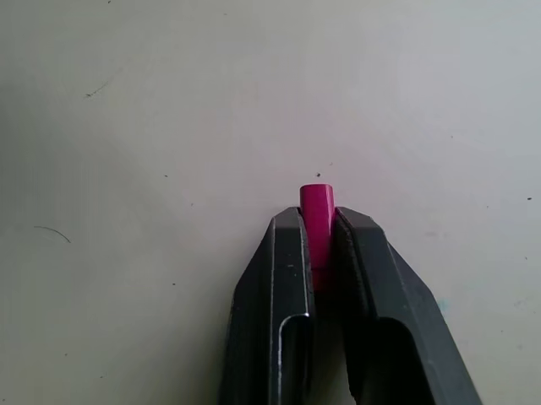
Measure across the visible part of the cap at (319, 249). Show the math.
Real span ≈ 2.9 cm
Endpoints: (316, 185), (322, 289)
Apparent span = √((322 - 316)² + (289 - 185)²) = 104 px
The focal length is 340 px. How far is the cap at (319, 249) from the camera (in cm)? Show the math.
Distance = focal length × real span / apparent span = 340 × 2.9 / 104 = 9.5 cm
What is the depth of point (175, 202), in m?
0.117
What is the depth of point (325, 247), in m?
0.086
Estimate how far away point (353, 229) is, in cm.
7.7
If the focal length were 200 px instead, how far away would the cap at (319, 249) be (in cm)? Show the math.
Distance = focal length × real span / apparent span = 200 × 2.9 / 104 = 5.6 cm
